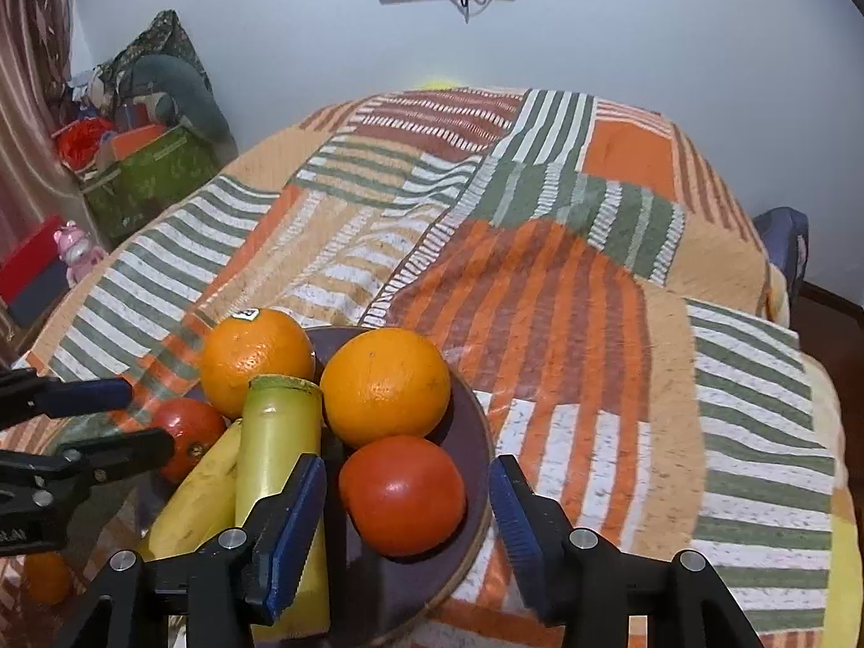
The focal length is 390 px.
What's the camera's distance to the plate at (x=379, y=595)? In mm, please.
Roughly 138mm from the viewpoint.

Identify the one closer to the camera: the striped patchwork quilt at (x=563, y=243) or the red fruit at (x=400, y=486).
The red fruit.

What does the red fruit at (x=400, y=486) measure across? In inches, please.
Just about 1.7in.

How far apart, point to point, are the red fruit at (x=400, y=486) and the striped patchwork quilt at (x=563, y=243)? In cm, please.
That's roughly 24.0cm.

